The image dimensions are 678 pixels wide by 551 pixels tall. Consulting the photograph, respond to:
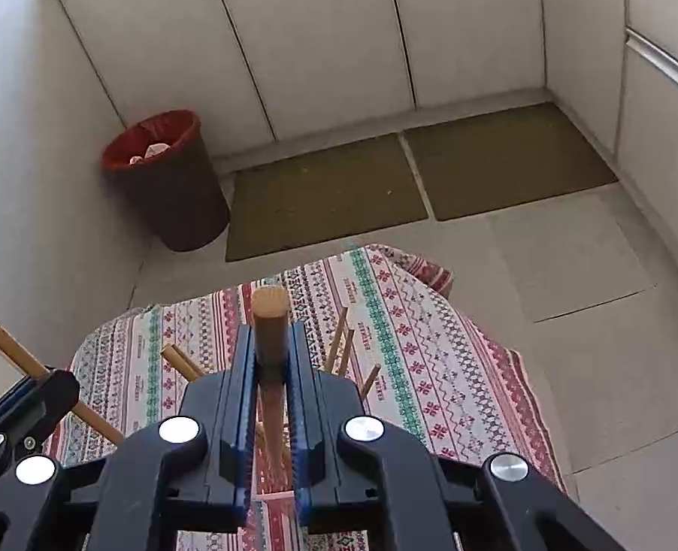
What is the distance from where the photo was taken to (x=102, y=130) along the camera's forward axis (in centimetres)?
102.9

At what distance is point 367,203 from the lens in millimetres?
1122

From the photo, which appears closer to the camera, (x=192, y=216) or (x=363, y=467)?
(x=363, y=467)

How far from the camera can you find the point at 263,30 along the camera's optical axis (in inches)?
39.22

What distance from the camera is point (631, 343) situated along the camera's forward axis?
720mm

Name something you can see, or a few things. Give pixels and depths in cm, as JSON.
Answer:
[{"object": "striped cloth", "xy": [431, 392], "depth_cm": 49.6}]

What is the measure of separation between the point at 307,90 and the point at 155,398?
2.880ft

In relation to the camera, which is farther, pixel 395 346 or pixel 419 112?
pixel 419 112

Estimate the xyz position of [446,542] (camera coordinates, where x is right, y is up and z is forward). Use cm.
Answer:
(1.5, -3.6, 5.4)

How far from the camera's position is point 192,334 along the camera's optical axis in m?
0.611

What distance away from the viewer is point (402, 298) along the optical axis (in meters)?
0.589

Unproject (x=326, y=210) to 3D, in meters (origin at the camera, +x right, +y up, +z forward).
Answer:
(-0.030, 0.159, 1.140)

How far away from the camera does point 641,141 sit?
30.02 inches

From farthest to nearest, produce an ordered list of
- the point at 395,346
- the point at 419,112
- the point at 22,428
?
1. the point at 419,112
2. the point at 395,346
3. the point at 22,428

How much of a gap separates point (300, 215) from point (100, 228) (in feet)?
1.609

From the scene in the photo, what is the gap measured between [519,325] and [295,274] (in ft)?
1.459

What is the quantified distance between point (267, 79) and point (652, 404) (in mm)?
1120

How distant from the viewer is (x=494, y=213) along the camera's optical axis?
3.309ft
